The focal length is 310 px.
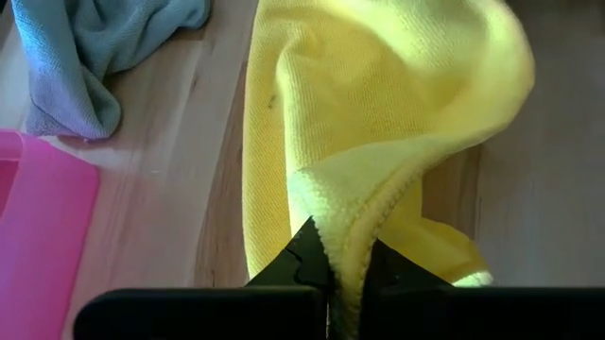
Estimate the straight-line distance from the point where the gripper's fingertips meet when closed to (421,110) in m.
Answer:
0.119

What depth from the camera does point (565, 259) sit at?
17.9 cm

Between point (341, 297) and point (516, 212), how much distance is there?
0.171 metres

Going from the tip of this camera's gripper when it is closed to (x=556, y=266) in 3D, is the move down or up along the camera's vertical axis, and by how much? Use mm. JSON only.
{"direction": "down", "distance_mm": 37}

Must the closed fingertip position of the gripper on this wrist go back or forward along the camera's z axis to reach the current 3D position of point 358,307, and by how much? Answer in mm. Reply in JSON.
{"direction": "back", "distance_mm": 39}

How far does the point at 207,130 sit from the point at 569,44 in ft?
0.900

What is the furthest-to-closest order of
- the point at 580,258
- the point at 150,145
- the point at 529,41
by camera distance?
the point at 150,145 > the point at 529,41 > the point at 580,258

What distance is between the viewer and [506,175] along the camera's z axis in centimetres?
19.8

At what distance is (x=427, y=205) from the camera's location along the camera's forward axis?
204 millimetres

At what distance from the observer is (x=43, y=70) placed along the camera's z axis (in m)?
0.244

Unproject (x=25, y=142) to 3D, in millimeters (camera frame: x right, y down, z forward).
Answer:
(-192, -21, 209)

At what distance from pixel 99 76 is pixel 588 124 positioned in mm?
382

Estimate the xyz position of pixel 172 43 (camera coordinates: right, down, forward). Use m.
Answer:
(-0.126, -0.123, 0.290)

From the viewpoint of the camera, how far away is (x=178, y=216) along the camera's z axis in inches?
9.53

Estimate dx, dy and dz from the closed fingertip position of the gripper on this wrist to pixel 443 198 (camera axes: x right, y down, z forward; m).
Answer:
(0.082, -0.002, 0.093)

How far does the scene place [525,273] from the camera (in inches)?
7.17

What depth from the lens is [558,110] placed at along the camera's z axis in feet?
0.659

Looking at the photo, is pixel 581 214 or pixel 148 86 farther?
pixel 148 86

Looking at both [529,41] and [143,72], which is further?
[143,72]

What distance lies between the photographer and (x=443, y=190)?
0.204 meters

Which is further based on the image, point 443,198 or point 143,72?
point 143,72

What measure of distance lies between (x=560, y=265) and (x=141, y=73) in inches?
14.11

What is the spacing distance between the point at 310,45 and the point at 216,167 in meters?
0.117

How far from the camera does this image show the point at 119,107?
27.7 cm

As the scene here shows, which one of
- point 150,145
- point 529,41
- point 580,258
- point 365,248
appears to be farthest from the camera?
point 150,145

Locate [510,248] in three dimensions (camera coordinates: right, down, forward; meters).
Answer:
(0.127, 0.047, 0.187)

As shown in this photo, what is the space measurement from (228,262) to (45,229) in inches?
5.42
